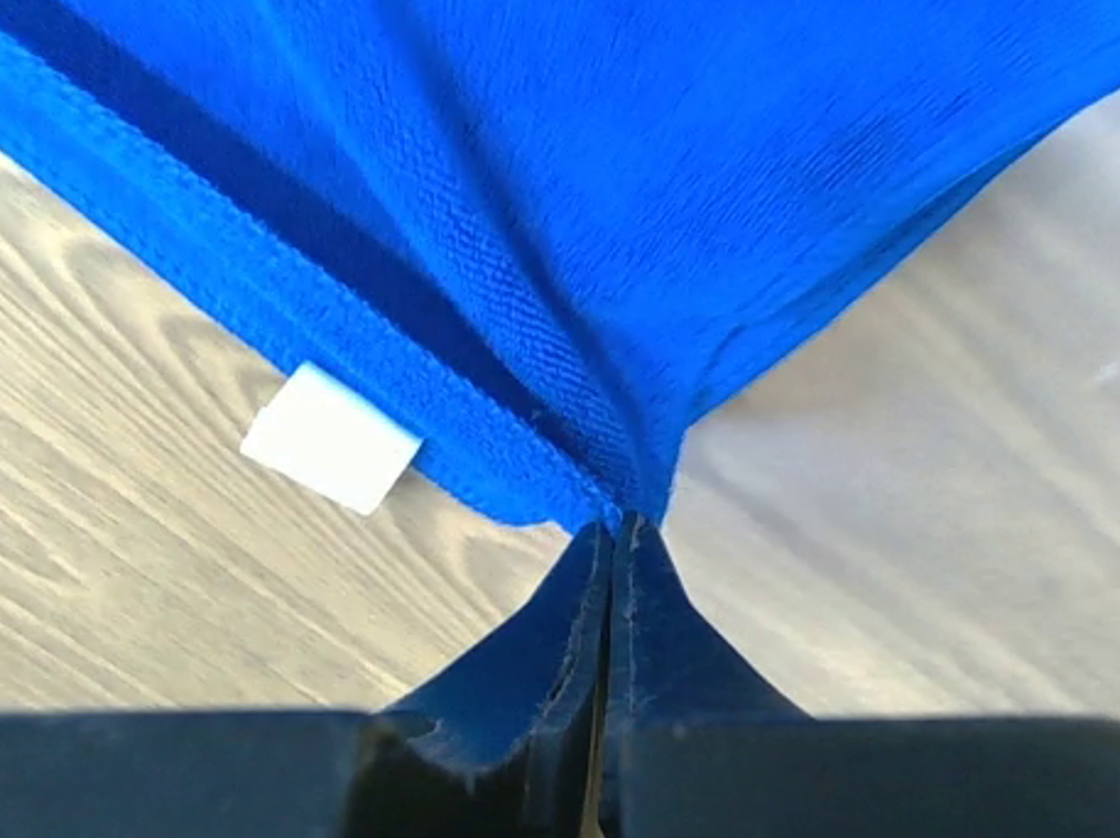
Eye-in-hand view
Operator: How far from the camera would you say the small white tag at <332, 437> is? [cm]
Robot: 17.3
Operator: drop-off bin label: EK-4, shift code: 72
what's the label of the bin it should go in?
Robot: EK-4
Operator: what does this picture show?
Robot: it shows a gripper with dark fingers holding a blue cloth by its edge above a wood-grain surface.
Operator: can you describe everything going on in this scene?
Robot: a dark two-fingered gripper is pinching the corner of a bright blue piece of fabric. the fabric has a thick hem along one edge with a small white tag sticking out of it. it's all over a light surface with a wood grain pattern.
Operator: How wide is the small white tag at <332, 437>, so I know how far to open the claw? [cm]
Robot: 2.6
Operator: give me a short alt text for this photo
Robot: dark gripper fingers pinching blue fabric over a wood-grain surface.
